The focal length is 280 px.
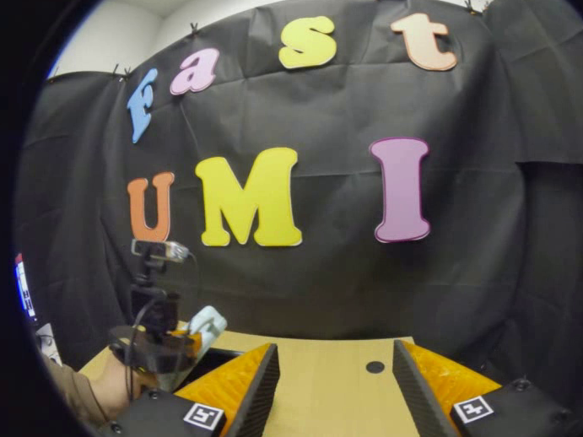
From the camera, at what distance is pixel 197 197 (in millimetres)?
854

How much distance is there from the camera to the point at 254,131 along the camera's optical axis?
2.489 ft

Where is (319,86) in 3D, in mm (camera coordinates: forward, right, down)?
(696, 65, -445)

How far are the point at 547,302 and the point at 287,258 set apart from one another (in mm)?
847

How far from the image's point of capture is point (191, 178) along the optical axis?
0.858 m

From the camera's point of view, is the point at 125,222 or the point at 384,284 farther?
the point at 125,222

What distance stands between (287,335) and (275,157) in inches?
25.65

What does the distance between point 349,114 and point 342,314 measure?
2.218ft

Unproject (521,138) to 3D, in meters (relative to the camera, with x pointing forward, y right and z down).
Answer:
(0.558, 0.700, -0.303)

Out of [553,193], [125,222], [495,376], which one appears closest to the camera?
[553,193]

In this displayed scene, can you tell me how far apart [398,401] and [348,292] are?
1.291 feet

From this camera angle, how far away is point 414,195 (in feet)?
2.113

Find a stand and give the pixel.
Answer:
(155,255)

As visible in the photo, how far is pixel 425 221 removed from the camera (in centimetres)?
64.9

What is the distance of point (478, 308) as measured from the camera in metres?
0.654

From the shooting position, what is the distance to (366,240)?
70.1 cm

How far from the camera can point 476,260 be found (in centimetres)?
64.4

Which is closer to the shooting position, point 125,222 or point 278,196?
point 278,196
